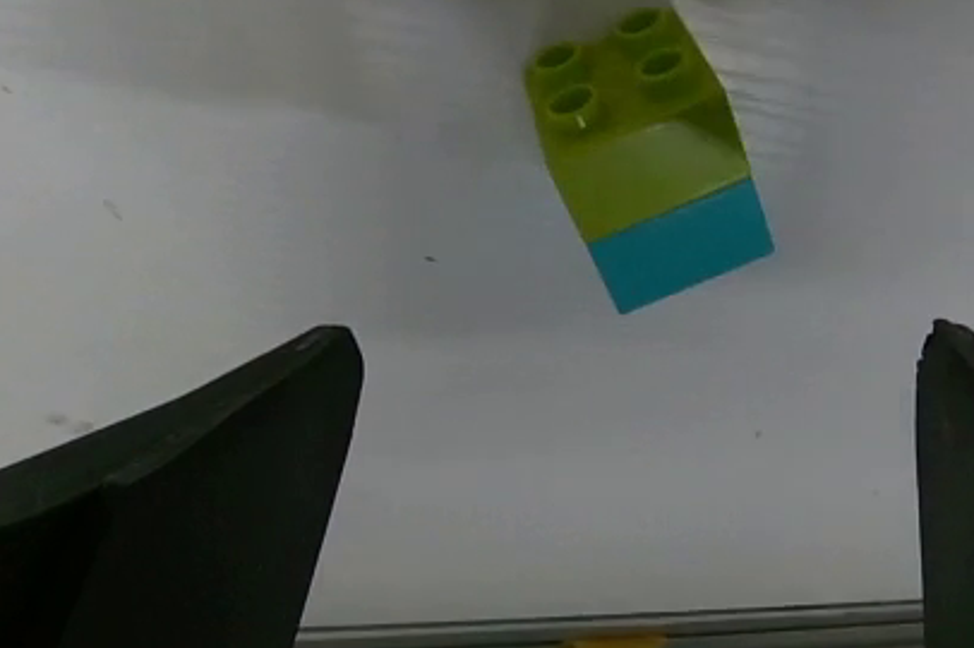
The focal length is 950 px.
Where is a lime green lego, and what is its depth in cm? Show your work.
Position in the image: (634, 111)
Endpoints: (545, 154), (719, 84)
Size in the image = sqrt((719 - 545)**2 + (154 - 84)**2) = 188 px
Physical size ~ 3.0 cm
Depth = focal length * physical size / size in the image = 950 * 3.0 / 188 = 15.2 cm
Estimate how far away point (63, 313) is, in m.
0.18
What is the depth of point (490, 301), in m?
0.21
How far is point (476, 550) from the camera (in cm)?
26.3
